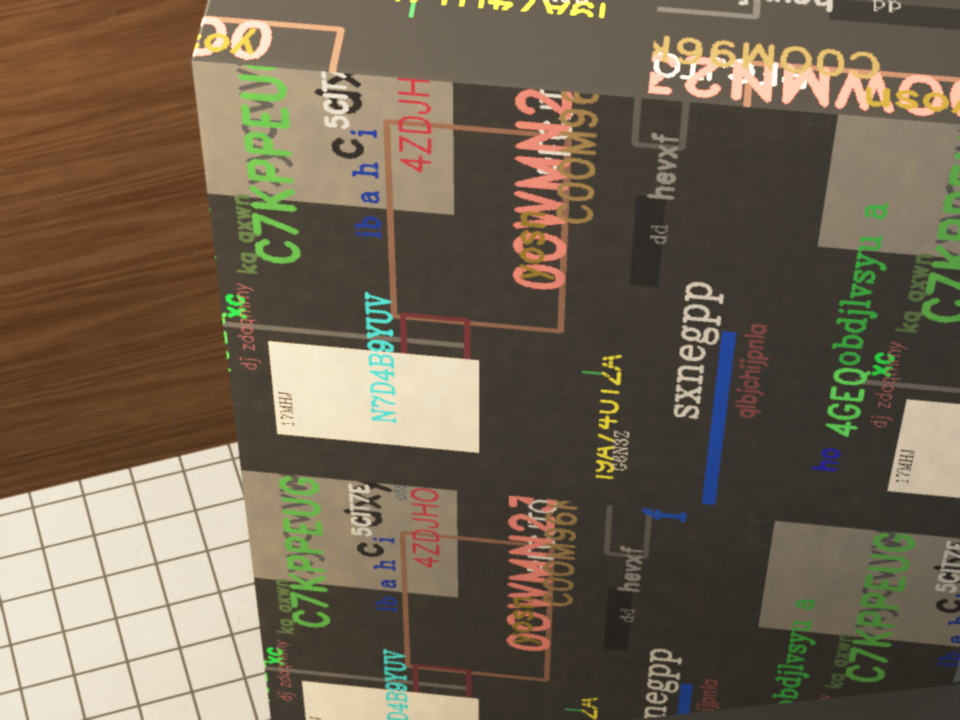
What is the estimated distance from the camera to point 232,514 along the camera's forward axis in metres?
0.867

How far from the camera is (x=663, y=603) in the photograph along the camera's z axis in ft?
2.320

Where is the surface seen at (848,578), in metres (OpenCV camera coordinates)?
(0.100, 0.059, 0.688)

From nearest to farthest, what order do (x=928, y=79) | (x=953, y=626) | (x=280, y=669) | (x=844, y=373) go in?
(x=928, y=79), (x=844, y=373), (x=953, y=626), (x=280, y=669)

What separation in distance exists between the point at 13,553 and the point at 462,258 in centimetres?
30.8

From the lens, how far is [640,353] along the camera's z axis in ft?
2.049

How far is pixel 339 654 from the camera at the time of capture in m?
0.747

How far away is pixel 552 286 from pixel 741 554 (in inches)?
4.57

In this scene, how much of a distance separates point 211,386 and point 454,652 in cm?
35.9

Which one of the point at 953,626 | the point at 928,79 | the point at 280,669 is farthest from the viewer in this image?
the point at 280,669

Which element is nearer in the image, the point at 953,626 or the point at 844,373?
the point at 844,373

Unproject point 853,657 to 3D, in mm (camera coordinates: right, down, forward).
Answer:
(105, 84, 717)

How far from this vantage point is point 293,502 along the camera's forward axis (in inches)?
27.18

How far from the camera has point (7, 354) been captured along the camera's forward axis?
102.0cm

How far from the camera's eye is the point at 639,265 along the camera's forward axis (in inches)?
23.60

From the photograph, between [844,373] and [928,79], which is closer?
[928,79]

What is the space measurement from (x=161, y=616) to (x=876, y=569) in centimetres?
26.6

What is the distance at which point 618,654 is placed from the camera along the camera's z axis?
73.0cm

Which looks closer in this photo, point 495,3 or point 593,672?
point 495,3

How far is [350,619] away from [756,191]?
217 millimetres

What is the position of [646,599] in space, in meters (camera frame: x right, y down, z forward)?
(0.046, 0.067, 0.707)

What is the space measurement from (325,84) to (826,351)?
0.142m

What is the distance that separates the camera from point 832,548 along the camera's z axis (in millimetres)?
678
